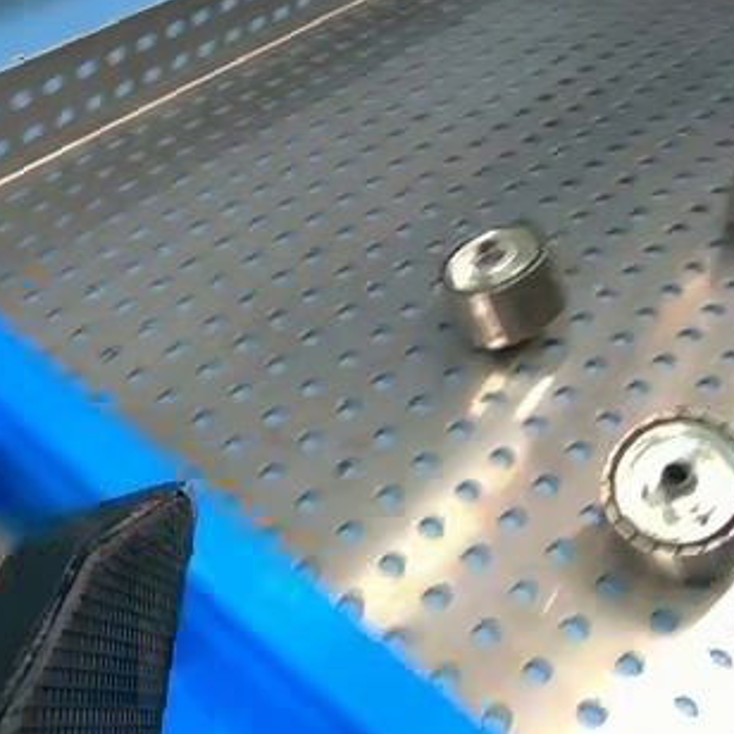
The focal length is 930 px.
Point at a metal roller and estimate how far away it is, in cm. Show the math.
Location: (504, 287)
Opposite edges: (479, 234), (525, 339)
Size in the image = sqrt((525 - 479)^2 + (339 - 234)^2) = 115 px
Real size ≈ 3.8 cm
Distance from the camera = focal length * real size / size in the image = 930 * 3.8 / 115 = 30.7 cm
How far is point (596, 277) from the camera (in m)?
0.34
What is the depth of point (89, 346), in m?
0.33
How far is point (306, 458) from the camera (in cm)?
29.2
